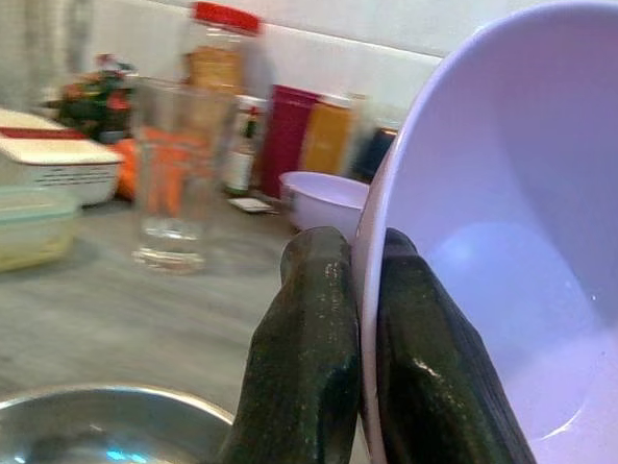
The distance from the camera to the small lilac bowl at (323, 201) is 45 centimeters.
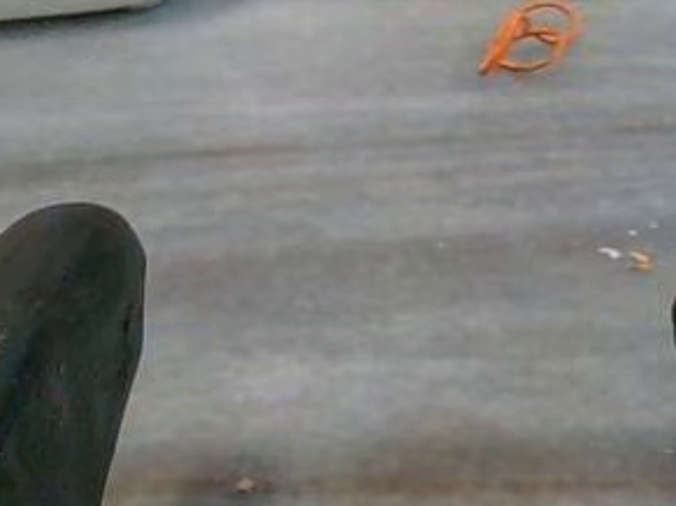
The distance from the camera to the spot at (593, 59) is 22 centimeters.
